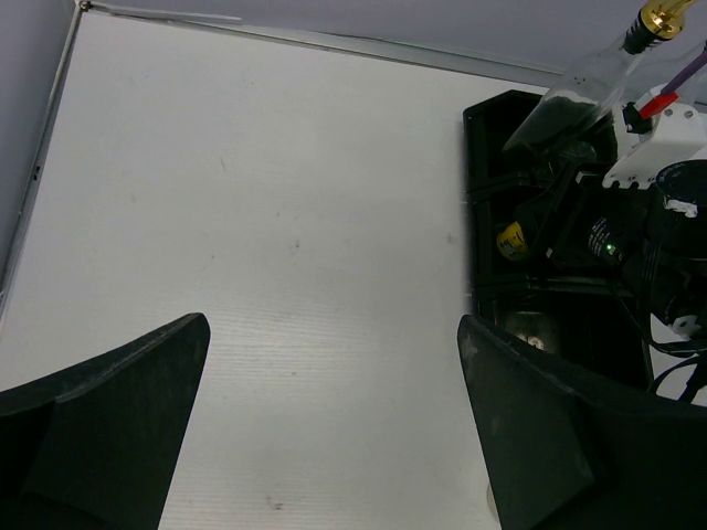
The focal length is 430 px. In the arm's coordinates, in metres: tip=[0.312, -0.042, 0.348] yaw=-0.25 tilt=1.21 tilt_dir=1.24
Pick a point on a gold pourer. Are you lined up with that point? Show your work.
Gold pourer: pixel (656, 19)
Going straight down, the gripper lands at: (283, 382)
Error right in the picture ≈ 0.263 m
Error up in the picture ≈ 0.261 m
Picture right, in the arm's axes = (cos(yaw), sin(yaw)) = (cos(-0.25), sin(-0.25)) = (0.969, -0.247)
Picture up, in the arm's axes = (-sin(yaw), cos(yaw)) = (0.247, 0.969)
Move = error right · picture right + error up · picture up = 0.263 · (0.969, -0.247) + 0.261 · (0.247, 0.969) = (0.319, 0.188) m
New position = tip + move = (0.312, -0.042) + (0.319, 0.188) = (0.631, 0.146) m
Length of the move = √(0.319² + 0.188²) = 0.370 m
Lined up (within 0.02 m)? 0.370 ≥ 0.02, so no
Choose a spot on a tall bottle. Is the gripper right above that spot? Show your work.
Tall bottle: pixel (590, 87)
Going straight down, the gripper lands at: (283, 382)
Error right in the picture ≈ 0.258 m
Error up in the picture ≈ 0.254 m
Picture right, in the arm's axes = (cos(yaw), sin(yaw)) = (cos(-0.25), sin(-0.25)) = (0.969, -0.247)
Picture up, in the arm's axes = (-sin(yaw), cos(yaw)) = (0.247, 0.969)
Move = error right · picture right + error up · picture up = 0.258 · (0.969, -0.247) + 0.254 · (0.247, 0.969) = (0.313, 0.182) m
New position = tip + move = (0.312, -0.042) + (0.313, 0.182) = (0.625, 0.140) m
Length of the move = √(0.313² + 0.182²) = 0.362 m
Lined up (within 0.02 m)? 0.362 ≥ 0.02, so no
